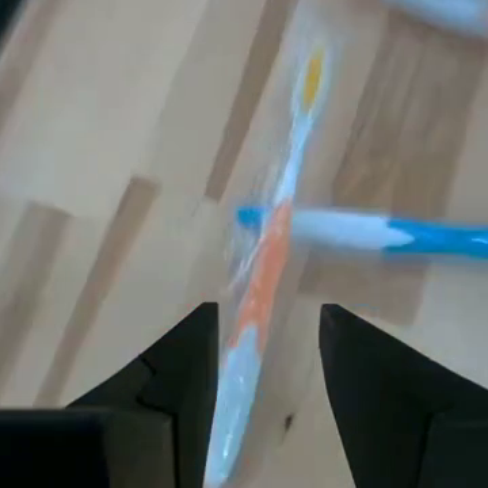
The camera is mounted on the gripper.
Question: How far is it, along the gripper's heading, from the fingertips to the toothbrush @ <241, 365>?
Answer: 5.2 centimeters

